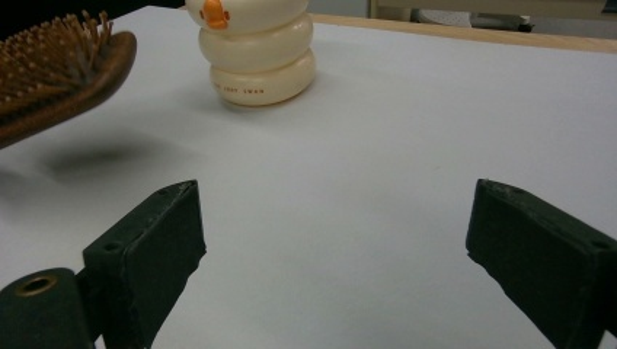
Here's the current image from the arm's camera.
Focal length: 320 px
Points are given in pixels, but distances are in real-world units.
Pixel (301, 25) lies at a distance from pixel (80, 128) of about 226 mm.
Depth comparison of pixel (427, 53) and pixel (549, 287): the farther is pixel (427, 53).
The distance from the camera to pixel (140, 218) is 72 mm.
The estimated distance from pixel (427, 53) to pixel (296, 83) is 157 mm.
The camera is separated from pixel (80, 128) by 295 mm.
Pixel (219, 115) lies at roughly 287 mm from the camera.
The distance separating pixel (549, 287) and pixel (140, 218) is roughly 94 mm.
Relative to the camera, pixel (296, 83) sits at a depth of 282 mm.
